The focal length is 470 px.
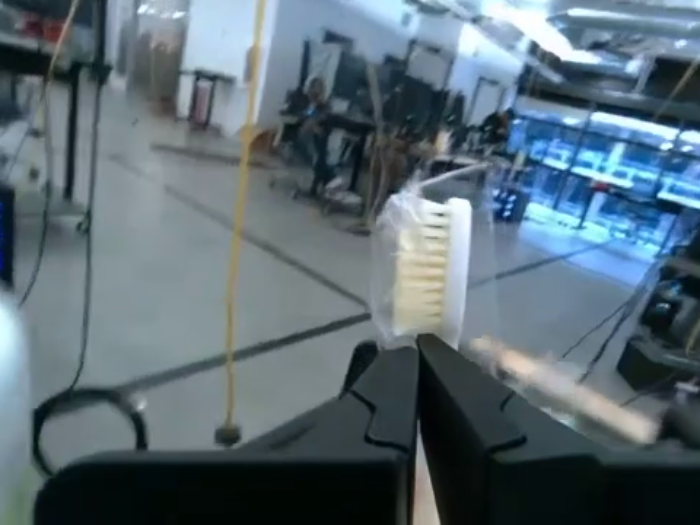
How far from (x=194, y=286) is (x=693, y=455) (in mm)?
2677

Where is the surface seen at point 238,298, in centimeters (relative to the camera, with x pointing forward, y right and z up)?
(256.0, -59.7, -19.2)

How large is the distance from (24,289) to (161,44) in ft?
14.291

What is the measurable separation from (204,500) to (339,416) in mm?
33

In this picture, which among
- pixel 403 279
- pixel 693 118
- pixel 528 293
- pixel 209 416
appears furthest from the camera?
pixel 693 118

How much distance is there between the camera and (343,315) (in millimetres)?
2670

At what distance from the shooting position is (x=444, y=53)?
5.328 metres

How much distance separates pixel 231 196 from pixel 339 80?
1589 mm

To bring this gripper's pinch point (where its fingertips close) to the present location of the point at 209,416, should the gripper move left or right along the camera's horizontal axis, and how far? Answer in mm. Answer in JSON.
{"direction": "left", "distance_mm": 503}

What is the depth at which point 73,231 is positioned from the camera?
2.856 m

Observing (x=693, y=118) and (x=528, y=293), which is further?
(x=693, y=118)

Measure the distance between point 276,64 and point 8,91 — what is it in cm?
338.3

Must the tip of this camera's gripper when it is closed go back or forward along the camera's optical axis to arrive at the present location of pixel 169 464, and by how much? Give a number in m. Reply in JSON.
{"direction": "back", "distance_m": 0.073}

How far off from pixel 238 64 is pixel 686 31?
4798mm

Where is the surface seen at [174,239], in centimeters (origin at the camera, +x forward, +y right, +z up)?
(312.6, -114.5, 14.7)

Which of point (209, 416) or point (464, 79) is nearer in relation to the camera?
point (209, 416)

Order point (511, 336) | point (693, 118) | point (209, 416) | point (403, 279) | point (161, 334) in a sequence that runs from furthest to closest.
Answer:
point (693, 118)
point (511, 336)
point (161, 334)
point (209, 416)
point (403, 279)

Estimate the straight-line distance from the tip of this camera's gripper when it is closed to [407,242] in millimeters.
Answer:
25

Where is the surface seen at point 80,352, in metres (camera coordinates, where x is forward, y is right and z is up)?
(1.821, -1.022, -0.341)

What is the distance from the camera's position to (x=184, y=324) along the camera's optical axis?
2.189m

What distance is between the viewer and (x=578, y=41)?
5.291 metres

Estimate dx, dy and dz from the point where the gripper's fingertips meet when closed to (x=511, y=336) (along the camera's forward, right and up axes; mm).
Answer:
(2780, 987, -437)

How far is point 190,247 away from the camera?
3056mm

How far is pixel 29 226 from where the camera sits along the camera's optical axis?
2746 millimetres

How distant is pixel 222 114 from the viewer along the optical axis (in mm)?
5752

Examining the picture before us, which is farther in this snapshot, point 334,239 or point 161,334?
point 334,239

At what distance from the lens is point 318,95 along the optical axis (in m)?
4.822
